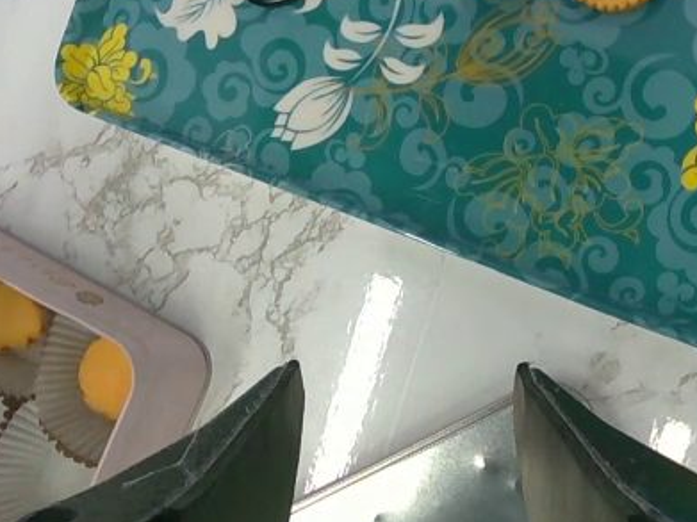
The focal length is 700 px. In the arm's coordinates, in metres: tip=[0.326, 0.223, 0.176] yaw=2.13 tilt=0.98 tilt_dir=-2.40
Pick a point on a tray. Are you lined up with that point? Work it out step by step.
Tray: at (546, 136)
Going straight down, the gripper lands at: (504, 367)
Gap right in the image ≈ 0.022 m
Gap up in the image ≈ 0.099 m
Image right, in the arm's axes = (cos(yaw), sin(yaw)) = (cos(2.13), sin(2.13)) = (-0.531, 0.848)
Image up, in the arm's axes = (-sin(yaw), cos(yaw)) = (-0.848, -0.531)
Move = gap right × image right + gap up × image up = 0.022 × (-0.531, 0.848) + 0.099 × (-0.848, -0.531) = (-0.096, -0.034) m
Target = tip + move = (0.326, 0.223) + (-0.096, -0.034) = (0.230, 0.189) m
Length of the move = √((-0.096)² + (-0.034)²) = 0.102 m
Lined up (within 0.02 m)? 0.102 ≥ 0.02, so no
